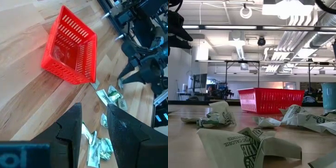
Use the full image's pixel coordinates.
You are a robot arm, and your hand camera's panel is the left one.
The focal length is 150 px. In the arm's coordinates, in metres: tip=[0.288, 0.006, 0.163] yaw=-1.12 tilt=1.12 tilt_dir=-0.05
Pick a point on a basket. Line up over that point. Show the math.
Basket: at (69, 51)
Where the gripper would land: (6, 144)
Offset right in the picture ≈ 0.090 m
Offset up in the picture ≈ 0.231 m
Picture right, in the arm's axes = (cos(yaw), sin(yaw)) = (cos(-1.12), sin(-1.12)) = (0.436, -0.900)
Picture up, in the arm's axes = (-sin(yaw), cos(yaw)) = (0.900, 0.436)
Move = offset right · picture right + offset up · picture up = 0.090 · (0.436, -0.900) + 0.231 · (0.900, 0.436) = (0.247, 0.020) m
Goal = tip + move = (0.288, 0.006) + (0.247, 0.020) = (0.535, 0.026) m
Length of the move = √(0.247² + 0.020²) = 0.248 m
Lined up before moving (within 0.02 m)? 0.248 ≥ 0.02, so no
